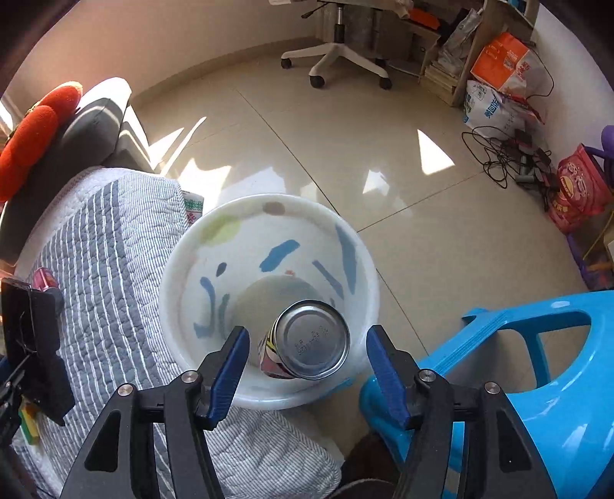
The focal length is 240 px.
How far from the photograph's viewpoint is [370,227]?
0.55 meters

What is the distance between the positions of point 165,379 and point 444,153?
3.067ft

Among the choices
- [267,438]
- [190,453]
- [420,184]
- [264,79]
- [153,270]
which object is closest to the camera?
[190,453]

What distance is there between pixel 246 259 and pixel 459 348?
348 millimetres

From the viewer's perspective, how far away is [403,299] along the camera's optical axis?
492 mm

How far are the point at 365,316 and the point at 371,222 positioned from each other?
0.42 m

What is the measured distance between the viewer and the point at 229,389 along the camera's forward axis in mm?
79

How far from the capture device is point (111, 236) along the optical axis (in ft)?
0.82

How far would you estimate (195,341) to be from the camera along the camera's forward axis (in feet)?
0.63

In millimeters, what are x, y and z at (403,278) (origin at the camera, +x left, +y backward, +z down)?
(-218, -509, 19)

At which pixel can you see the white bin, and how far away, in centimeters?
(184,276), 20.0 centimeters

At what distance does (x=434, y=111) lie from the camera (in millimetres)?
754

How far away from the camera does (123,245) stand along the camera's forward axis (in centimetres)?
24.1

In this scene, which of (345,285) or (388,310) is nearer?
(345,285)

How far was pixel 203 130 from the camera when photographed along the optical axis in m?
0.72

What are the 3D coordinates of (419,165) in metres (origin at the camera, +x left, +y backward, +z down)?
(-0.349, -0.629, -0.326)

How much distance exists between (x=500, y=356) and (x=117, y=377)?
769 mm

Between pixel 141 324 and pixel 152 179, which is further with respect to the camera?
pixel 152 179
